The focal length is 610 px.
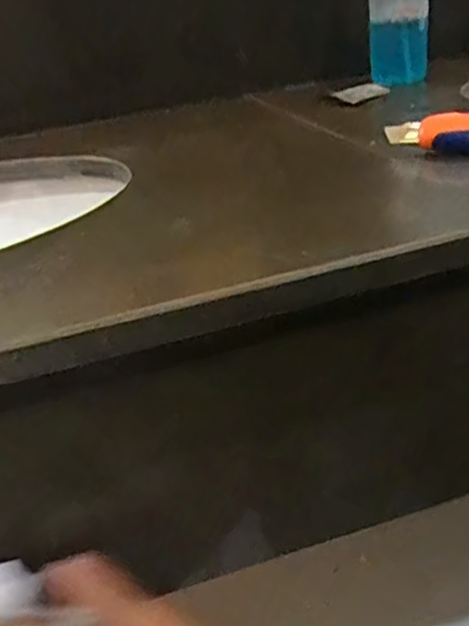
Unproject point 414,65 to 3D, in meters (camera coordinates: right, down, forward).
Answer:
(0.217, -0.294, 0.744)

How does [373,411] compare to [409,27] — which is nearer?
[373,411]

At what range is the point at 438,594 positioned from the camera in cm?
122.5

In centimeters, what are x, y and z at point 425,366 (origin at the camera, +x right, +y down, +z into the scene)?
(11.6, 3.3, 36.2)

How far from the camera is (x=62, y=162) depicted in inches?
24.97

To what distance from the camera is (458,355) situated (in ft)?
1.183

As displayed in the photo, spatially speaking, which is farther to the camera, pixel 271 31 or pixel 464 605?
pixel 464 605

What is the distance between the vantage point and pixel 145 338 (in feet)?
0.974

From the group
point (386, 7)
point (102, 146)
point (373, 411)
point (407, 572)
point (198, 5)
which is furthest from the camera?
point (407, 572)

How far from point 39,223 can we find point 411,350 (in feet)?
1.537

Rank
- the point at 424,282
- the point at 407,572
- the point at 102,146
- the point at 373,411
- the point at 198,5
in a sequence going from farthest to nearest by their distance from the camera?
the point at 407,572
the point at 198,5
the point at 102,146
the point at 373,411
the point at 424,282

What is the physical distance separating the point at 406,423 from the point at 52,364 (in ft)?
0.719

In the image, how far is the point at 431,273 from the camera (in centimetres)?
32.3

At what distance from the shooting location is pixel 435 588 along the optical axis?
122.4 centimetres

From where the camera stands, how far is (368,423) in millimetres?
380

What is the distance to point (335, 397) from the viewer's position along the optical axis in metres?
0.367

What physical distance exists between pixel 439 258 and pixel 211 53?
613mm

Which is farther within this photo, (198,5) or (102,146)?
(198,5)

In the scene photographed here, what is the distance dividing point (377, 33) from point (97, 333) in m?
0.608

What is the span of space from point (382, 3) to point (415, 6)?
0.043 m

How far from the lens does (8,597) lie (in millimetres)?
316

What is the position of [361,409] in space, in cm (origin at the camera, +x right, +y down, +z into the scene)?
(7.9, 6.0, 37.4)

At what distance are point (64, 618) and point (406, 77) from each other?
2.287 feet
